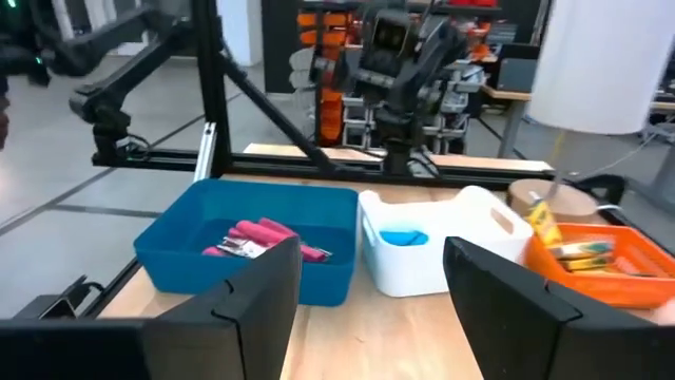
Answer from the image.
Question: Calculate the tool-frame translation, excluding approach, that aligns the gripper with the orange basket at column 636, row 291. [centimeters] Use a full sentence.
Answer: The horizontal and vertical correction to target the orange basket at column 636, row 291 is 33.0 centimeters right and 18.9 centimeters down.

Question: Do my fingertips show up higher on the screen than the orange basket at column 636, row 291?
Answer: Yes.

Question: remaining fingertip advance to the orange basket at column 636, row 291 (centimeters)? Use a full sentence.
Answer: The forward distance from the fingertips along the gripper's pointing direction to the orange basket at column 636, row 291 is 22.8 centimeters.

